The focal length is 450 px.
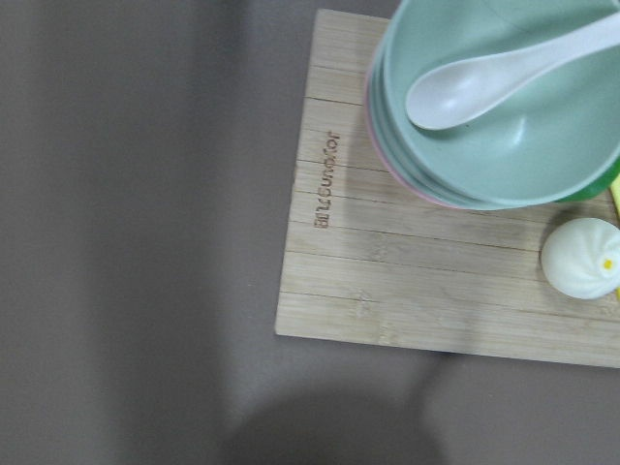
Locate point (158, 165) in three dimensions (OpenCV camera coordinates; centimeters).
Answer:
(-11.4, -4.9, 33.3)

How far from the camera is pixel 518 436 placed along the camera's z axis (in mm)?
367

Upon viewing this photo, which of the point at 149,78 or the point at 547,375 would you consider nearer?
the point at 149,78

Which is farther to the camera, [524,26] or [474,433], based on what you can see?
[474,433]

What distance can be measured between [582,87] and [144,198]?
11.67 inches

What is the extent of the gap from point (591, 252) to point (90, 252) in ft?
1.189

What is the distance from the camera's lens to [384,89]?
0.221 m

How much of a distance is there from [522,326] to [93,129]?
0.357m

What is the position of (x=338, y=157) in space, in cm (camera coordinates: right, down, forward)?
(2.0, -5.3, 32.5)

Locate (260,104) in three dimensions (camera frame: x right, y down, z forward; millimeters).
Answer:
(-38, -94, 333)

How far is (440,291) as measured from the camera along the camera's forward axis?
0.339 metres

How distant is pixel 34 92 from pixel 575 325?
1.463 feet

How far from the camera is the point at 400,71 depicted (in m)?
0.250

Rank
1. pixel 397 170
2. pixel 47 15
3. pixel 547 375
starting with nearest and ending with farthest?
pixel 397 170 < pixel 47 15 < pixel 547 375

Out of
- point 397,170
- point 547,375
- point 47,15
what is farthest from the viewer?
point 547,375

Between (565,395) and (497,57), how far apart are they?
10.97 inches

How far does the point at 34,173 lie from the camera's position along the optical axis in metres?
0.329

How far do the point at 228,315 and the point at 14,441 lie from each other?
193mm

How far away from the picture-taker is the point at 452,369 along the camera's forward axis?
0.359 meters

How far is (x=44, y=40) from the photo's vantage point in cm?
32.1

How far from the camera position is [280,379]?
35.2cm

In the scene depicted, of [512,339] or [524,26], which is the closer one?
[524,26]

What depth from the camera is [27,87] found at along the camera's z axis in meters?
0.324
